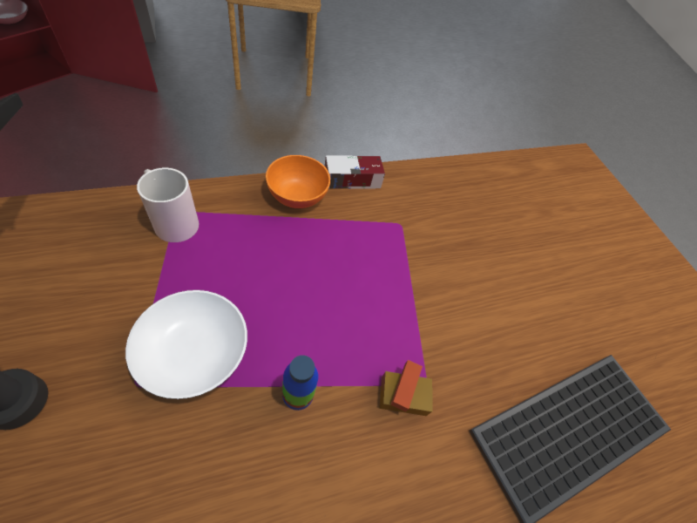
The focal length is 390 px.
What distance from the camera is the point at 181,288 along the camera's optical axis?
0.631 meters

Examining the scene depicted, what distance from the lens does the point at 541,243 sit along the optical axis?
2.637ft

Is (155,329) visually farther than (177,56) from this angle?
No

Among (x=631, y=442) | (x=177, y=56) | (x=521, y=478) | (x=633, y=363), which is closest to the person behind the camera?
(x=521, y=478)

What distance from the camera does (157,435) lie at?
513mm

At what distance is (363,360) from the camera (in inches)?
24.01

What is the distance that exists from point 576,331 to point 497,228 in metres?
0.242

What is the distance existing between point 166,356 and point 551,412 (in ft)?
1.881

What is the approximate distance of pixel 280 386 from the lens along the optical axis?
0.569 meters

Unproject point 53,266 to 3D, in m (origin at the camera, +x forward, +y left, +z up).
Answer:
(0.621, 0.466, -0.008)

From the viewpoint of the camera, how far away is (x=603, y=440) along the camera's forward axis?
57.9cm

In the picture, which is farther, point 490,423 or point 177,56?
point 177,56

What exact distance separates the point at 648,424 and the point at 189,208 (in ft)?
2.613

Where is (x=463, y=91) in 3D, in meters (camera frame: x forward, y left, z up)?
(2.448, -0.714, 1.056)

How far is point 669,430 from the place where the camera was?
60.7cm

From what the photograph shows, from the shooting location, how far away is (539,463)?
55.1 cm

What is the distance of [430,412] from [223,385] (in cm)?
29.7
